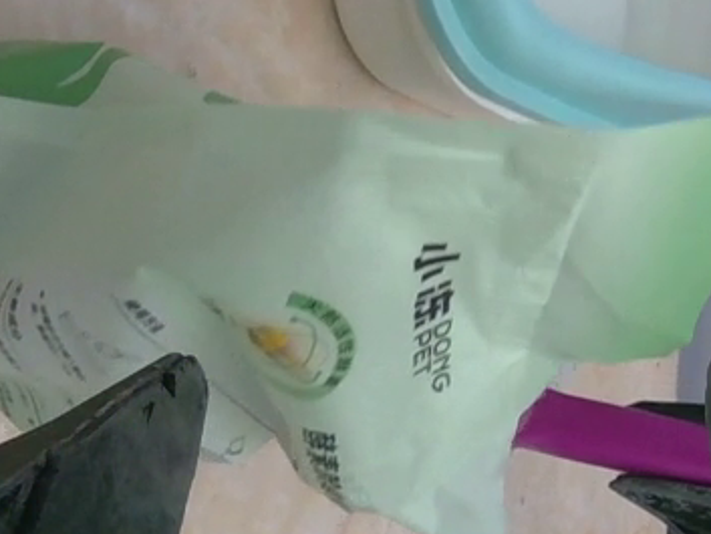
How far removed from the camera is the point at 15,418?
324mm

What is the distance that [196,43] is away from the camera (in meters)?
0.46

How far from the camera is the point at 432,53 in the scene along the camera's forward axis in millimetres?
457

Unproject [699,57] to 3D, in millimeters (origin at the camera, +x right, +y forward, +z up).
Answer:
(320, 776, 195)

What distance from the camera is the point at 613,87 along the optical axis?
0.51m

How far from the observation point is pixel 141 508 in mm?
124

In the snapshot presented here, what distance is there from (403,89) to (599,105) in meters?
0.12

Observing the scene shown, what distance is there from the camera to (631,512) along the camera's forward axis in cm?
82.3

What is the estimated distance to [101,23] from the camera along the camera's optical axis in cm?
42.2

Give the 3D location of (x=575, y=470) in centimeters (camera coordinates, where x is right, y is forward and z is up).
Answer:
(19.1, 74.0, -17.7)

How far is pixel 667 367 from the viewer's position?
2.848 ft

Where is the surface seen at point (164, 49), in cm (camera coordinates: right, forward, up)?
(-9.4, 44.6, 10.8)

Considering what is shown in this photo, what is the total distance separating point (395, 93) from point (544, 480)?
13.70 inches

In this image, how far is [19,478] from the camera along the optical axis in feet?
0.31
